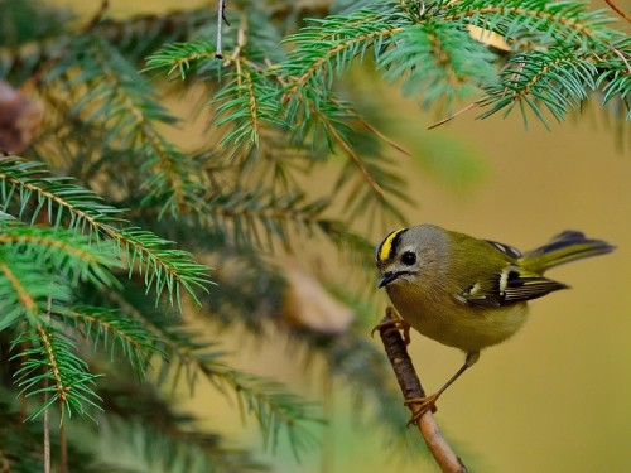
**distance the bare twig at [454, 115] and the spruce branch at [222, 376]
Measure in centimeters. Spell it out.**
fifteen centimetres

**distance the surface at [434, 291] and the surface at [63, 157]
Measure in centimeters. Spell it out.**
twenty-one centimetres

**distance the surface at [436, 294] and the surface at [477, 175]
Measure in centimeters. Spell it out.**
eight centimetres

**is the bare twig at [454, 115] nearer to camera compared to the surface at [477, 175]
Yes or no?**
yes

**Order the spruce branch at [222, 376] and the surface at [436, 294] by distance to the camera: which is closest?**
the spruce branch at [222, 376]

